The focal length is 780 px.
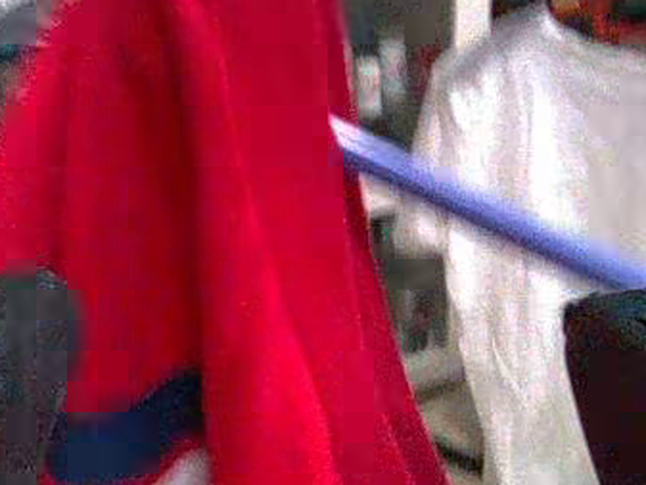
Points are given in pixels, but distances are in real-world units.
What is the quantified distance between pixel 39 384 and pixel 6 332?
11 millimetres

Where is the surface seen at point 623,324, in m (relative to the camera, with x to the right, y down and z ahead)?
(0.033, 0.009, 0.087)

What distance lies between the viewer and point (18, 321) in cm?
7.9

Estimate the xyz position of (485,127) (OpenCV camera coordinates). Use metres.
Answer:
(0.145, -0.102, 0.715)

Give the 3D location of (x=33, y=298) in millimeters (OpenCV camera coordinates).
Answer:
(-33, 6, 85)

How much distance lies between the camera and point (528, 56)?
27.59 inches

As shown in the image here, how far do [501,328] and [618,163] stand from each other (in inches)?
7.22

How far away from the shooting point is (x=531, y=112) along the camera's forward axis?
70.8 centimetres

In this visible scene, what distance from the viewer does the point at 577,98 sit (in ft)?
2.294

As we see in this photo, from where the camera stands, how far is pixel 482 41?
706 millimetres

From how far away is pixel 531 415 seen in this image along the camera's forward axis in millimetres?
781

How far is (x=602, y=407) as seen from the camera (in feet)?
0.301

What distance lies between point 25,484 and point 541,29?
2.250 ft

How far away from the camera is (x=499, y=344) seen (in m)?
0.761

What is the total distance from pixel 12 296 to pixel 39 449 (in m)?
0.018

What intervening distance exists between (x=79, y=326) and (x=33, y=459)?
2.3 centimetres

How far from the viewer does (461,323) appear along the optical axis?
30.19 inches
